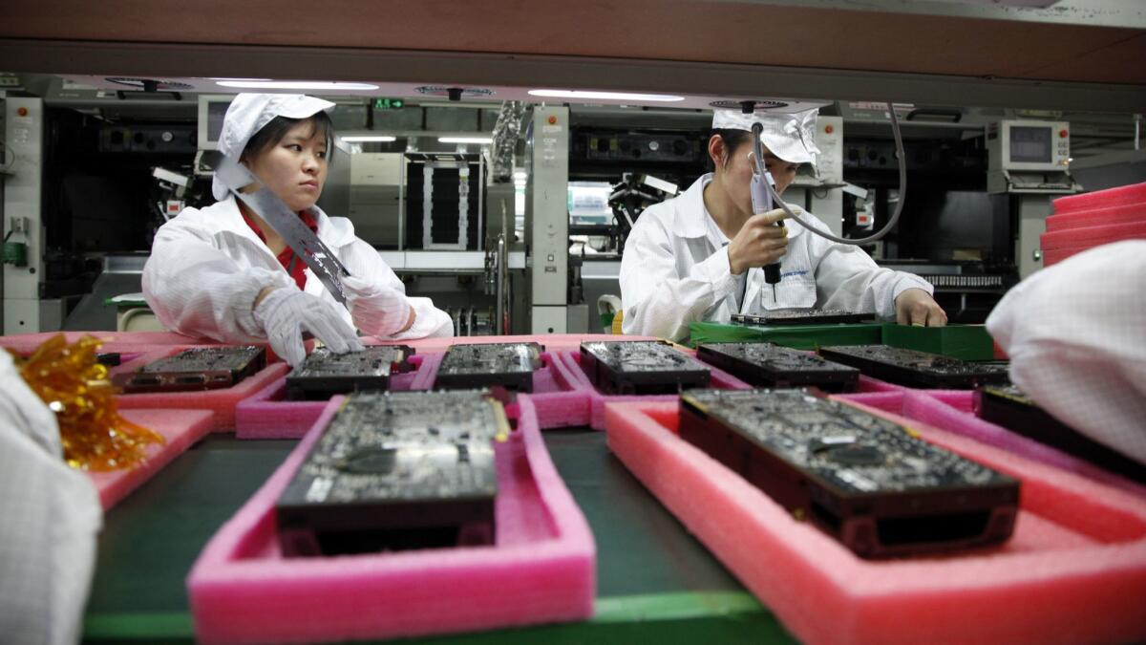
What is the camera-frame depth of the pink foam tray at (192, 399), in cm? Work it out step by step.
Edges: (122, 366), (263, 389)
Actual span parallel to the image plane ≈ 20.2 cm
Apparent span = √((263 - 122)² + (389 - 366)²) = 143 px
Focal length ≈ 710 px
Depth = focal length × actual span / apparent span = 710 × 20.2 / 143 = 100.3 cm
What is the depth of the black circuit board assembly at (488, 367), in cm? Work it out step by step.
Edges: (438, 366), (541, 366)
Actual span parallel to the image plane ≈ 15.6 cm
Apparent span = 541 - 438 = 103 px
Depth = focal length × actual span / apparent span = 710 × 15.6 / 103 = 107.5 cm
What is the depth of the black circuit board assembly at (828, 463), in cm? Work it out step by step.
Edges: (681, 395), (1001, 544)
Actual span parallel to the image plane ≈ 27.8 cm
Apparent span = √((1001 - 681)² + (544 - 395)²) = 353 px
Depth = focal length × actual span / apparent span = 710 × 27.8 / 353 = 55.9 cm
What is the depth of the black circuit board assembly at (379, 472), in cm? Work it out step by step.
Edges: (279, 497), (496, 496)
Actual span parallel to the image plane ≈ 16.7 cm
Apparent span = √((496 - 279)² + (497 - 496)²) = 217 px
Depth = focal length × actual span / apparent span = 710 × 16.7 / 217 = 54.6 cm
